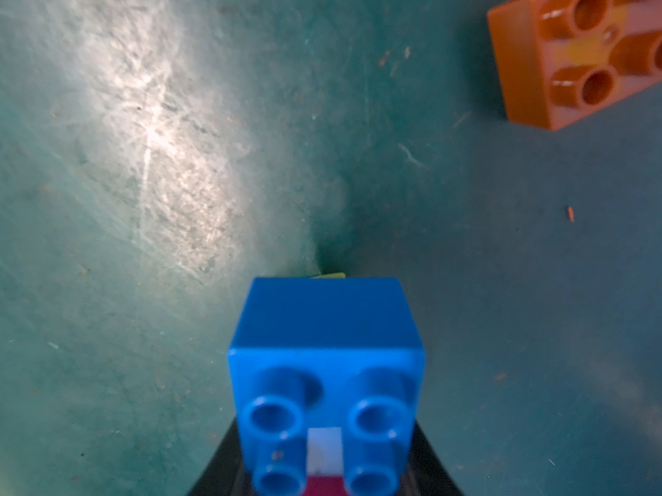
Q: Kindly provide the distance between the spot at pixel 518,475 and the blue brick at 325,340. (in cm) Reply in plain English.
A: I'd say 19.0 cm.
Q: Please tell me whether the blue brick at 325,340 or the spot at pixel 391,253 is farther from the camera. Reply in plain English.
A: I think the spot at pixel 391,253.
Q: Identify the one closer to the camera: the spot at pixel 65,394 or the spot at pixel 20,51. Reply in plain English.
A: The spot at pixel 20,51 is closer.
Q: Could you estimate how far the spot at pixel 409,251 is from the camera (cm)? Reply in plain English.
A: Its depth is about 11.4 cm.
Q: Let me check the distance from the spot at pixel 20,51 to the spot at pixel 409,251. (in cm) Reply in plain English.
A: About 13.4 cm.
Q: Camera distance of the spot at pixel 400,40 (cm)? Reply in plain English.
A: The depth is 8.4 cm.
